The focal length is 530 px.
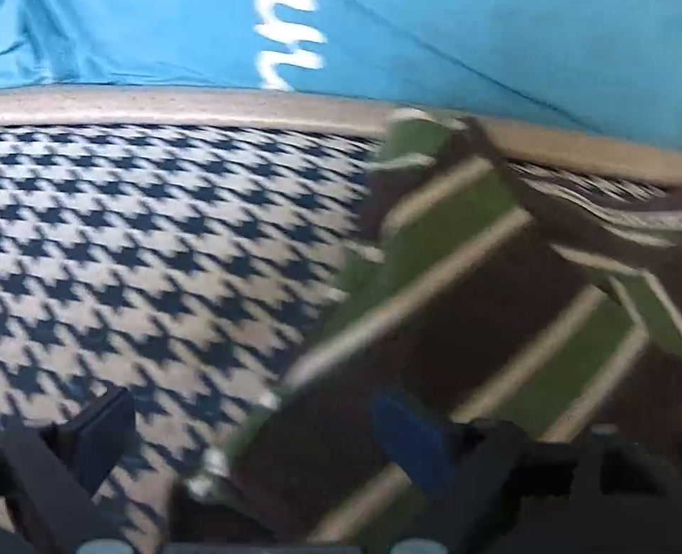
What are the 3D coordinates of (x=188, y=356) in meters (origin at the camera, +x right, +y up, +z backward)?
(-0.058, -0.031, -0.197)

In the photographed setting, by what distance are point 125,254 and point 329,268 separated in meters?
0.092

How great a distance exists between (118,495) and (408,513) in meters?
0.098

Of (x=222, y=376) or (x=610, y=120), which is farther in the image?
(x=610, y=120)

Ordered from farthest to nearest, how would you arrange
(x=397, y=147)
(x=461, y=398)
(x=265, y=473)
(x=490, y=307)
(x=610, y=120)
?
(x=610, y=120) → (x=397, y=147) → (x=490, y=307) → (x=461, y=398) → (x=265, y=473)

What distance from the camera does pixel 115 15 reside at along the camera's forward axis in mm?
281

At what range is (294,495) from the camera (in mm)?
156

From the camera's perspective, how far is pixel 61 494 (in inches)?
2.64

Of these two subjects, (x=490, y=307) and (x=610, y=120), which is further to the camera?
(x=610, y=120)

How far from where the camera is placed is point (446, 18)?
296mm

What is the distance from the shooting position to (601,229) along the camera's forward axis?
0.856ft

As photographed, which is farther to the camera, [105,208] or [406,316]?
[105,208]

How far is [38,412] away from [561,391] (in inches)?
8.02

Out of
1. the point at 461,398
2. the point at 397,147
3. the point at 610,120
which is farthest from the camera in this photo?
the point at 610,120

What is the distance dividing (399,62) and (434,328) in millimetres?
187

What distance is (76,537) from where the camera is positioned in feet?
0.191

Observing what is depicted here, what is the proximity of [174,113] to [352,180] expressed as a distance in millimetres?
115

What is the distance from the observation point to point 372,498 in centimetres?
16.2

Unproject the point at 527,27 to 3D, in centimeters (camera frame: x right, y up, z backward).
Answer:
(12.4, 15.7, -29.9)

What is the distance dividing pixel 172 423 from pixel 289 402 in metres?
0.044

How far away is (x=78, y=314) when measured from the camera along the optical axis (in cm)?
20.2

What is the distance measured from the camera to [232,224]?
243 mm

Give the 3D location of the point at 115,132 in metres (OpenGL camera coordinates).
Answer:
(-0.133, 0.087, -0.288)
